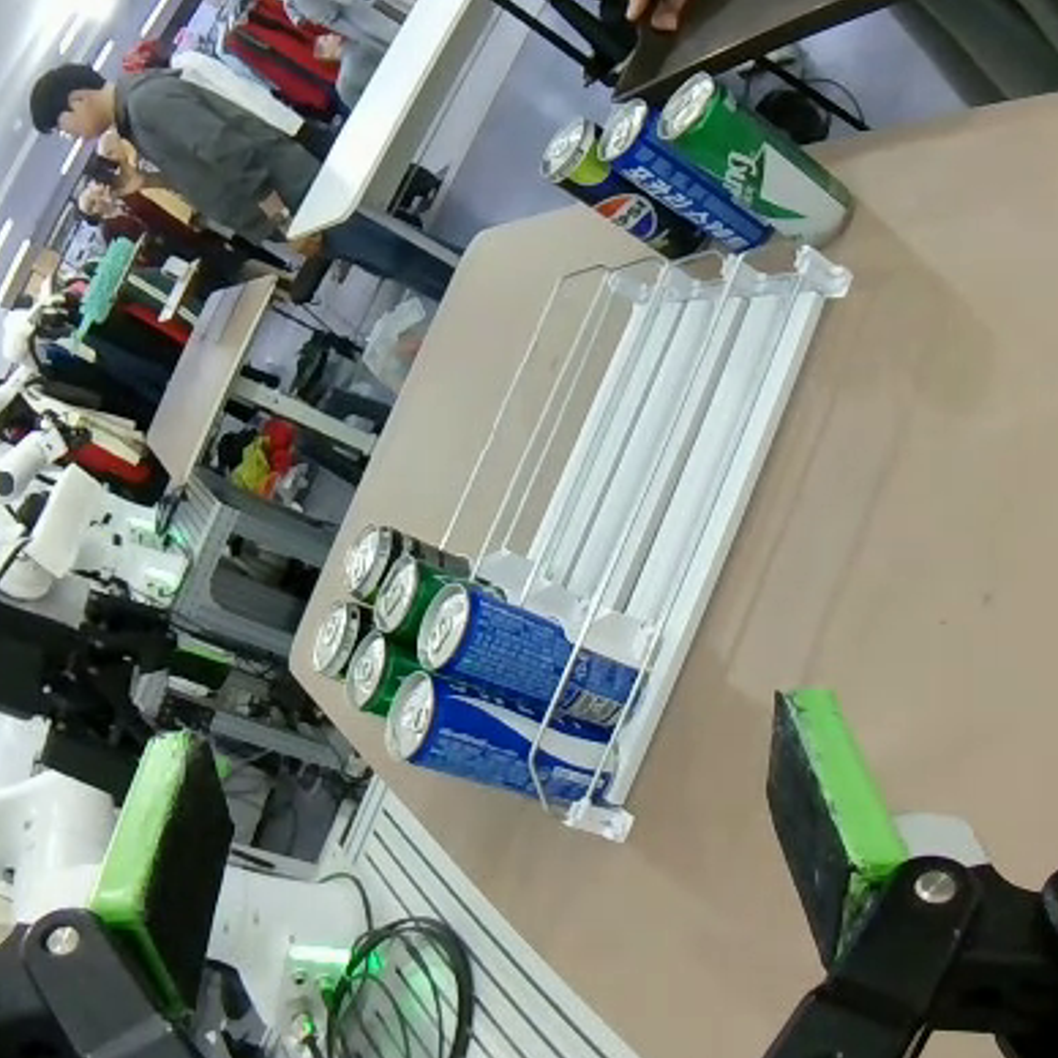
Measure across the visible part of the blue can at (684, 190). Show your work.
True size ~ 13.7 cm
Edge pixels: (609, 115), (744, 250)
Size in the image = sqrt((744 - 609)**2 + (250 - 115)**2) = 191 px
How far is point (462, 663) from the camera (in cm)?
52.9
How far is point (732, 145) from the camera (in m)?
0.58
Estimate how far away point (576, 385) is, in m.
0.83
